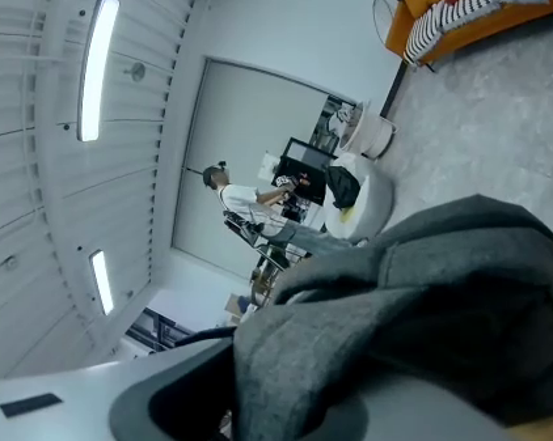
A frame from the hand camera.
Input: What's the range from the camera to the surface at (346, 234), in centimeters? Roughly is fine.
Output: Around 177 centimeters
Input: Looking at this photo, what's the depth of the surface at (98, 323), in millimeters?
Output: Around 2159 millimeters
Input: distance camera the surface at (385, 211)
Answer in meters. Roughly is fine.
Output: Around 1.58 meters
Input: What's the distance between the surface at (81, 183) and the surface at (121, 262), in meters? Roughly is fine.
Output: Around 1.60 meters
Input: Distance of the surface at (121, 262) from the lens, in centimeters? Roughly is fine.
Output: Around 253 centimeters
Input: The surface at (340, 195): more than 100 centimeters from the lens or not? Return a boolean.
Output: True
